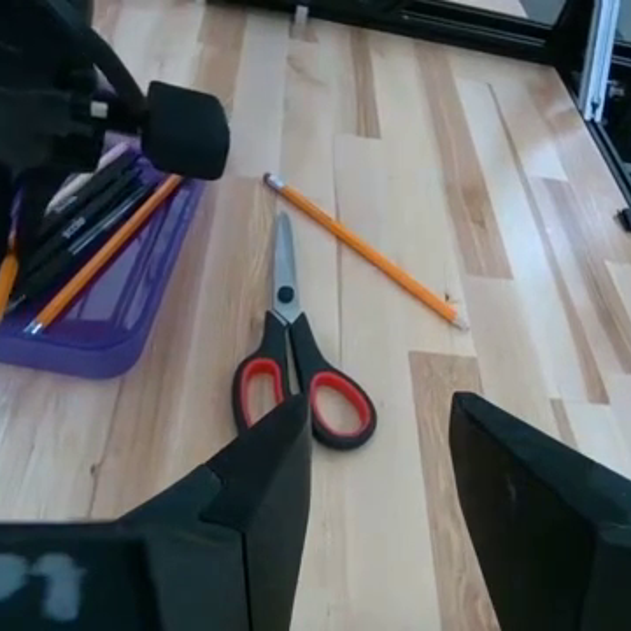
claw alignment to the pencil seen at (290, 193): Left 45 mm, up 1 mm.
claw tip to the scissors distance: 237 mm.
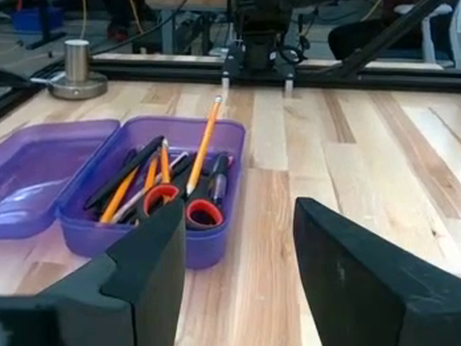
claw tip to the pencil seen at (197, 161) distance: 303 mm.
